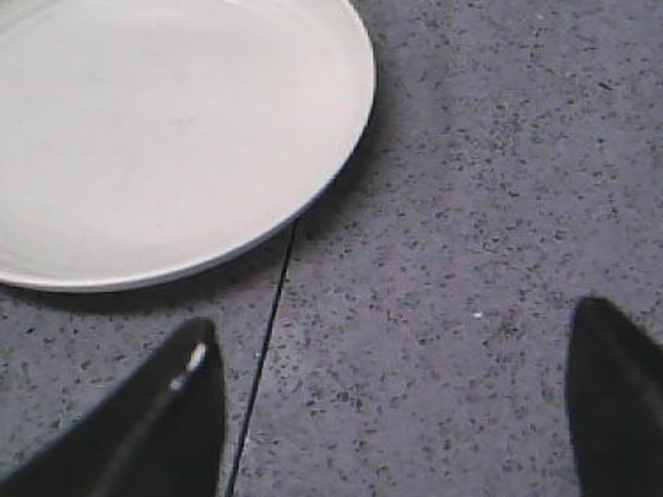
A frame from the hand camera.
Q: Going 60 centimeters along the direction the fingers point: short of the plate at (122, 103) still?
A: No
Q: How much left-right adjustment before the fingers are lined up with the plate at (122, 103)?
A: 11.6 centimeters left
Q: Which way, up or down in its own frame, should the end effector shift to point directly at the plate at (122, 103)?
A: Down
